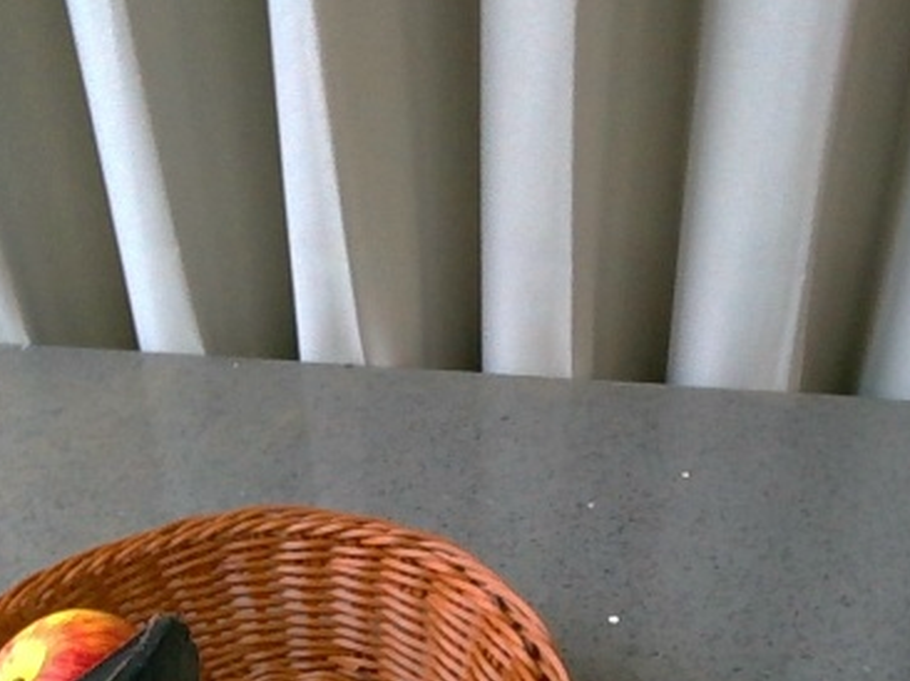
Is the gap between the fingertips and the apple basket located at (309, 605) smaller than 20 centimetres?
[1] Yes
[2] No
2
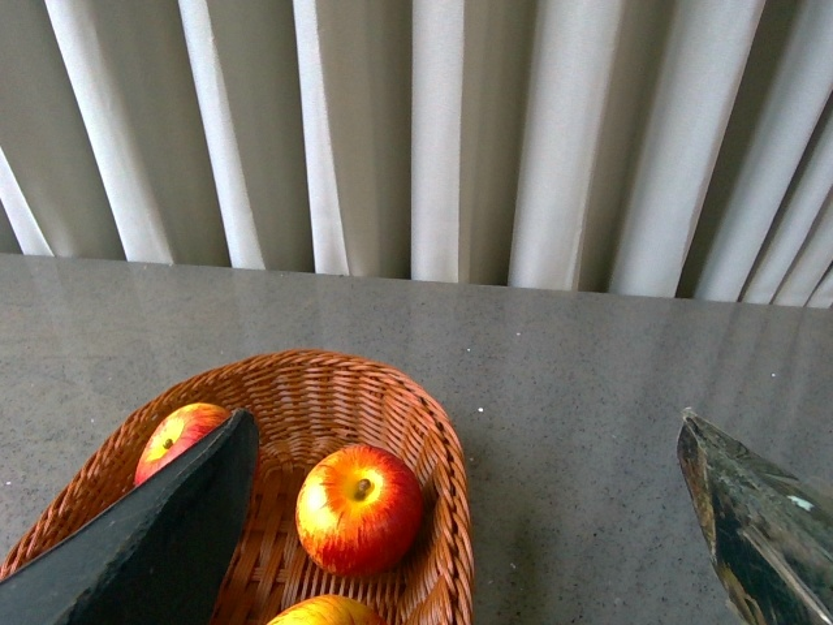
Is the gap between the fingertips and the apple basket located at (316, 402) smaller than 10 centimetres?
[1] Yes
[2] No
2
